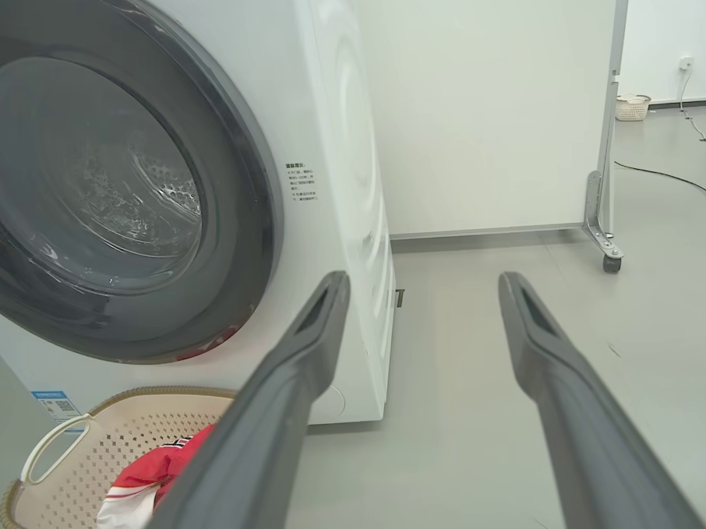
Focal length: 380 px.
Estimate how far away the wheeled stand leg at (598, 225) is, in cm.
106.8
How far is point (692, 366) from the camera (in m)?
0.721
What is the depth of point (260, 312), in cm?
55.0
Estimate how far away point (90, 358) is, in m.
0.596
